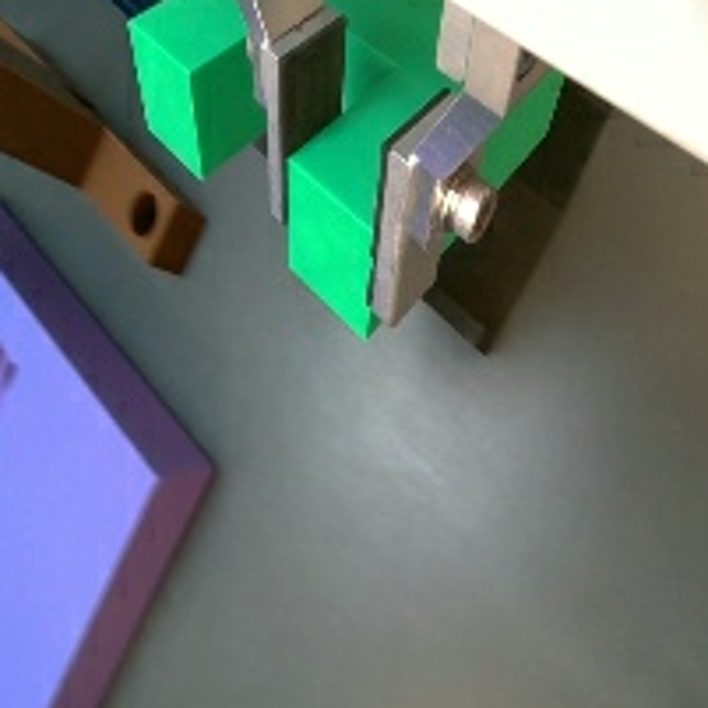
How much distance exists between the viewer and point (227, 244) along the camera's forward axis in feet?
0.997

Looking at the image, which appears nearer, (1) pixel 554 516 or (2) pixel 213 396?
(1) pixel 554 516

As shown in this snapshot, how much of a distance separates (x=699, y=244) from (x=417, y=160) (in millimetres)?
177

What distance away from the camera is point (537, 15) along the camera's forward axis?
7.3cm

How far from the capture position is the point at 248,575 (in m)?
0.290

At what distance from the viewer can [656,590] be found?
0.766 ft

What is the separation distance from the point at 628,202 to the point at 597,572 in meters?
0.119

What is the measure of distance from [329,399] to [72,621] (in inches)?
5.89

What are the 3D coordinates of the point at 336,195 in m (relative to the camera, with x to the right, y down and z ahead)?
(-0.005, -0.031, 0.144)

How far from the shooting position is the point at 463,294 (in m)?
0.258

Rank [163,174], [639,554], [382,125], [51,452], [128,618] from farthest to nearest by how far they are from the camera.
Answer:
[163,174] > [128,618] > [51,452] > [639,554] > [382,125]

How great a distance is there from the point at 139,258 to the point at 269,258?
8.7cm

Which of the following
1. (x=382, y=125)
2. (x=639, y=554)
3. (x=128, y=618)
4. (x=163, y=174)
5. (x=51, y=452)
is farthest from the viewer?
(x=163, y=174)

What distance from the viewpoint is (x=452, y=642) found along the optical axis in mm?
257

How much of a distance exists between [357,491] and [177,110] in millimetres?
159

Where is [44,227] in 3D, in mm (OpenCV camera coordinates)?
(-204, -63, 346)

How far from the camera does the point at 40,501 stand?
26.8 centimetres

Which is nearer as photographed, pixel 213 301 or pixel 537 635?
pixel 537 635

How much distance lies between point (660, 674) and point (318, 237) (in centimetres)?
19.7

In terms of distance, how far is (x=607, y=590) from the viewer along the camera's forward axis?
0.784 feet

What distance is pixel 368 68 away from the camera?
0.585ft

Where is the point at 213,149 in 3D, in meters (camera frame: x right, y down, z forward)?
(-0.048, -0.052, 0.184)
